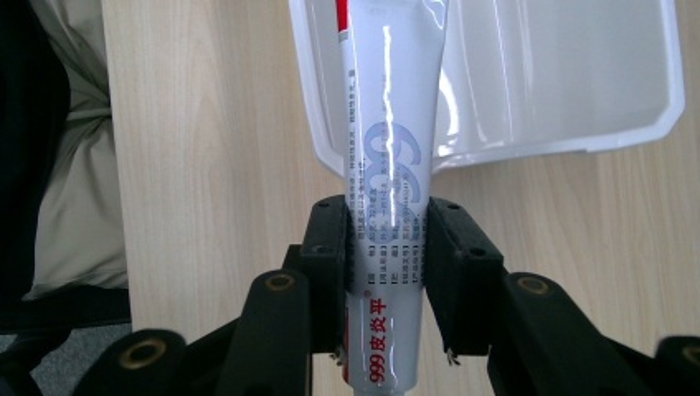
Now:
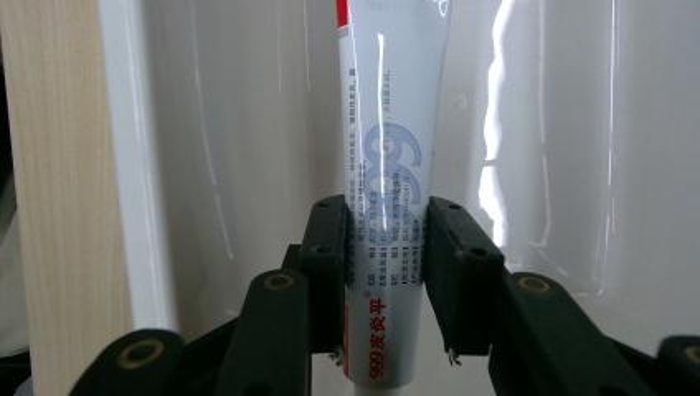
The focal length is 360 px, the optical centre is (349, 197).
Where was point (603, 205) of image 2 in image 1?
[506, 88]
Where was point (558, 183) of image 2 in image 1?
[477, 76]
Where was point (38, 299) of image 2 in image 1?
[126, 184]
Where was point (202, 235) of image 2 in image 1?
[247, 126]
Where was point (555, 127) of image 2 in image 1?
[470, 41]
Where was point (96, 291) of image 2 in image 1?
[170, 174]
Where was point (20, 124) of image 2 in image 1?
[114, 59]
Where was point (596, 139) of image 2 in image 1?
[496, 47]
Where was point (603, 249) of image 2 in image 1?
[511, 116]
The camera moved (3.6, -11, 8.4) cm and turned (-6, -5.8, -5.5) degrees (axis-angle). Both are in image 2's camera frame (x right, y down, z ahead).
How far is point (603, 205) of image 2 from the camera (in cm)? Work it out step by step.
Same point in image 1: (506, 88)
Lens distortion: small
Without the rotation = (506, 88) rotated by (6, 5.8, 5.5) degrees = (571, 57)
Parallax in y = 57 − 205 = -148 px
Pixels from centre = 57 − 197 = -140 px
Depth = (focal length × move down − pixels from centre × move ahead) / parallax = (360 × (-11) − (-140) × 8.4) / (-148) = (-3960 − (-1176)) / (-148) = -2784 / (-148) = 18.8 cm
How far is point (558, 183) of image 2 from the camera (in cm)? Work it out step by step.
Same point in image 1: (477, 76)
Lens distortion: small
Without the rotation = (477, 76) rotated by (6, 5.8, 5.5) degrees = (540, 42)
Parallax in y = 42 − 183 = -141 px
Pixels from centre = 42 − 197 = -155 px
Depth = (focal length × move down − pixels from centre × move ahead) / parallax = (360 × (-11) − (-155) × 8.4) / (-141) = (-3960 − (-1302)) / (-141) = -2658 / (-141) = 18.9 cm
